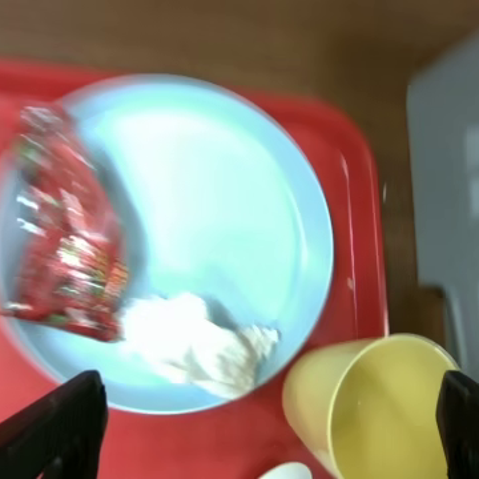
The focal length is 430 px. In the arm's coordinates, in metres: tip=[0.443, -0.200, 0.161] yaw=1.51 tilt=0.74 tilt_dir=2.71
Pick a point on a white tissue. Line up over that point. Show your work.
White tissue: pixel (202, 354)
Spot straight below the gripper: (193, 363)
Error right in the image ≈ 0.004 m
Error up in the image ≈ 0.004 m
Image right, in the arm's axes = (cos(yaw), sin(yaw)) = (cos(1.51), sin(1.51)) = (0.061, 0.998)
Image up, in the arm's axes = (-sin(yaw), cos(yaw)) = (-0.998, 0.061)
Move = error right × image right + error up × image up = 0.004 × (0.061, 0.998) + 0.004 × (-0.998, 0.061) = (-0.004, 0.004) m
Target = tip + move = (0.443, -0.200) + (-0.004, 0.004) = (0.439, -0.196) m
Length of the move = √((-0.004)² + 0.004²) = 0.006 m
Lined up already (within 0.02 m)? 0.006 < 0.02, so yes
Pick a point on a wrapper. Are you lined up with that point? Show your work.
Wrapper: pixel (72, 270)
Spot straight below the gripper: (193, 363)
Error right in the image ≈ -0.062 m
Error up in the image ≈ 0.045 m
Image right, in the arm's axes = (cos(yaw), sin(yaw)) = (cos(1.51), sin(1.51)) = (0.061, 0.998)
Image up, in the arm's axes = (-sin(yaw), cos(yaw)) = (-0.998, 0.061)
Move = error right × image right + error up × image up = -0.062 × (0.061, 0.998) + 0.045 × (-0.998, 0.061) = (-0.049, -0.059) m
Target = tip + move = (0.443, -0.200) + (-0.049, -0.059) = (0.394, -0.259) m
Length of the move = √((-0.049)² + (-0.059)²) = 0.077 m
Lined up (within 0.02 m)? 0.077 ≥ 0.02, so no
